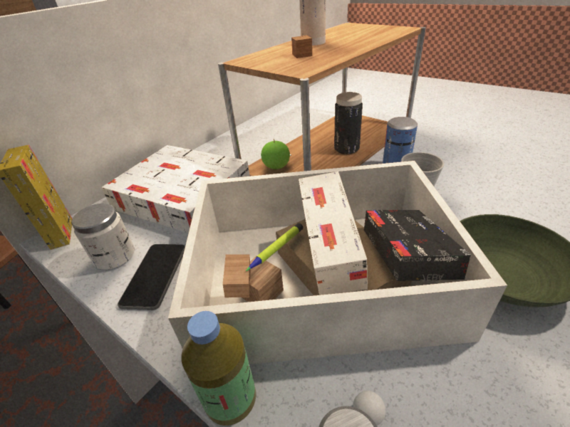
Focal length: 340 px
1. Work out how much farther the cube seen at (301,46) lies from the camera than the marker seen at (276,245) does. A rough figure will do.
Around 0.16 meters, I think.
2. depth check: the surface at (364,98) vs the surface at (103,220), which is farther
The surface at (364,98) is more distant.
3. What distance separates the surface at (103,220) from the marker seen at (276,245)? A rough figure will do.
I'd say 0.31 meters.
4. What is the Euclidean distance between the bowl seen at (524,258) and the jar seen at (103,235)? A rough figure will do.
Close to 0.72 meters.
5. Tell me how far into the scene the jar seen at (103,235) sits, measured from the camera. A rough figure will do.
I'd say 0.59 meters.
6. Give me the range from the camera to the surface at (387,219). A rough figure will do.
Looks like 0.54 meters.
